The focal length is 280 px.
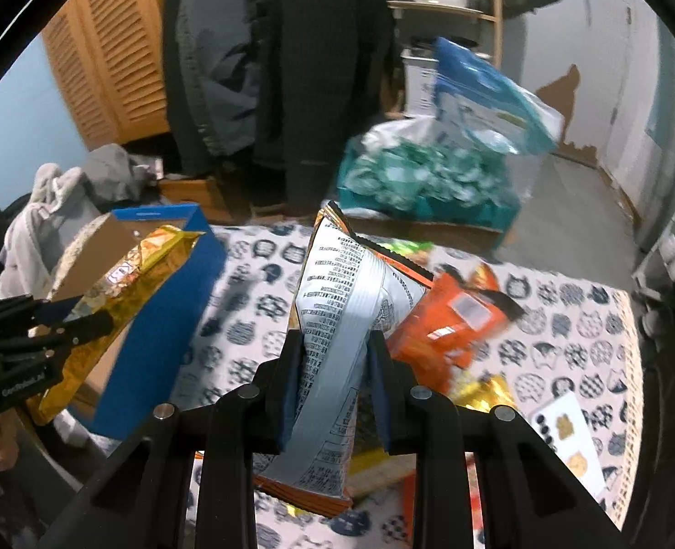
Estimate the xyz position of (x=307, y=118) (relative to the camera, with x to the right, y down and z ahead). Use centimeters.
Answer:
(-4.9, -25.8, 41.6)

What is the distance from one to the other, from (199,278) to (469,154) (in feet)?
1.443

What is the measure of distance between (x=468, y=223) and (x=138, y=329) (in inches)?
20.88

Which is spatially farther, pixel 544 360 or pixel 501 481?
pixel 544 360

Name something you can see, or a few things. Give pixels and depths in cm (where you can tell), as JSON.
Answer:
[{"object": "white phone", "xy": [570, 434]}, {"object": "blue box", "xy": [164, 319], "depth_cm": 28.1}]

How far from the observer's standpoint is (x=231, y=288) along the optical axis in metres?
0.376

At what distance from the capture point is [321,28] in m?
0.318

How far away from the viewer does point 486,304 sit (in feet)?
0.713

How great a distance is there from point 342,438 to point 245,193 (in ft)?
3.163

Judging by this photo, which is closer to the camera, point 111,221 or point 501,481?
point 501,481

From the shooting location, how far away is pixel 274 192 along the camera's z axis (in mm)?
887

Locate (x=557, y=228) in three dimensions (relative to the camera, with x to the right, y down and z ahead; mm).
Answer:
(878, -177, 857)

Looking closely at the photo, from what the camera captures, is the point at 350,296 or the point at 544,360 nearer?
the point at 350,296

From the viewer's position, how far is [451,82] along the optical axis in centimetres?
33.0

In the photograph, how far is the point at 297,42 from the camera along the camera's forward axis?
1.101 feet

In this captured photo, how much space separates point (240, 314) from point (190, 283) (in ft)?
0.255

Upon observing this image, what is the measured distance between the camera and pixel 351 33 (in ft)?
1.074

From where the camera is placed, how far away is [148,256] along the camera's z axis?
0.658 feet
